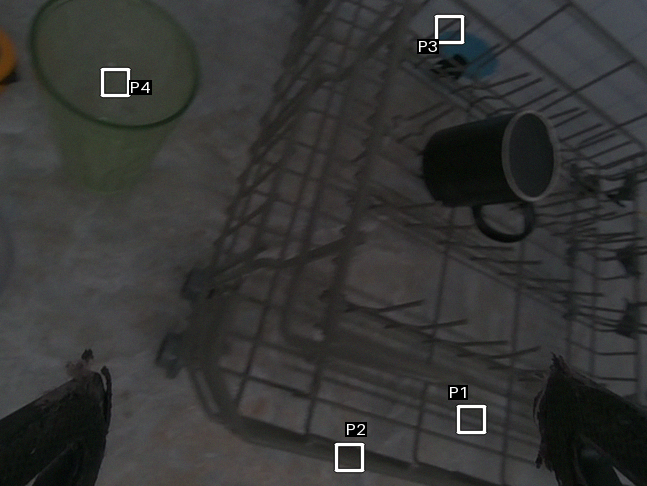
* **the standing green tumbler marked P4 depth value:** 283 mm
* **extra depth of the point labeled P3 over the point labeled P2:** 308 mm
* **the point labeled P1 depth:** 470 mm
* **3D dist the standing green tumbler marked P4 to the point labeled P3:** 413 mm
